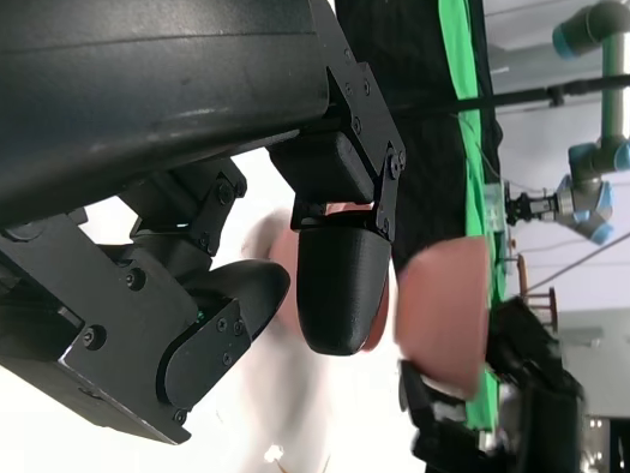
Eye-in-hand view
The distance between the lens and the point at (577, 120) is 190.3 centimetres.
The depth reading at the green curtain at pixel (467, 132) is 95.1 centimetres.
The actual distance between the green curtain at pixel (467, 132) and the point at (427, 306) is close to 73.3 centimetres.
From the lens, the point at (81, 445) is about 19.4 centimetres away.
